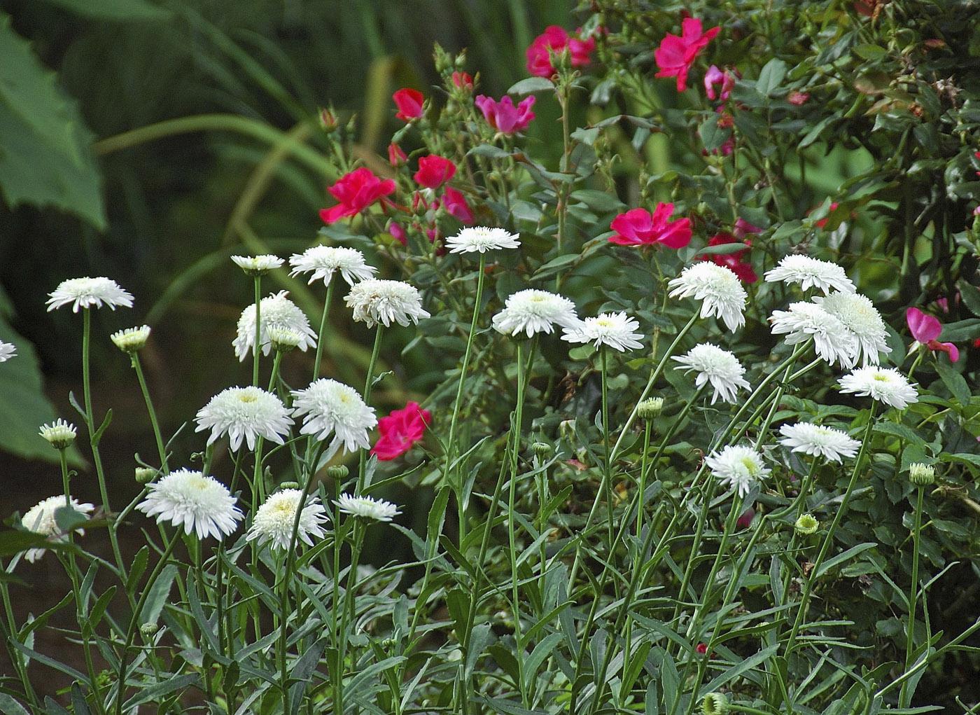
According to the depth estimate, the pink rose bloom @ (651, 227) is 143 centimetres from the camera.
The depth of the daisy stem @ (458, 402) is 117 centimetres.
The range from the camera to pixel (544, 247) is 157 centimetres.
